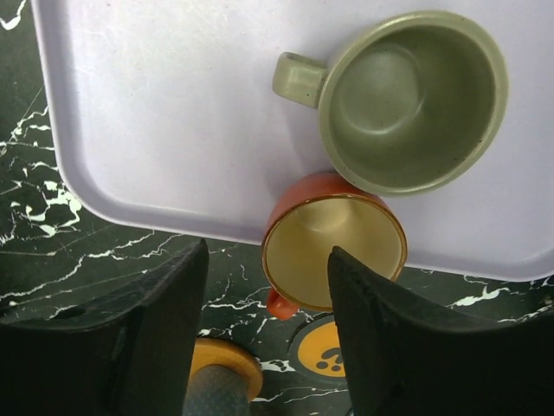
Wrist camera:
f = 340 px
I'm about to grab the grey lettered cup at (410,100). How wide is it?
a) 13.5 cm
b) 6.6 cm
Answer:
b
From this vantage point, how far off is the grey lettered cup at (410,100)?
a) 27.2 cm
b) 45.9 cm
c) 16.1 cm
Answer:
c
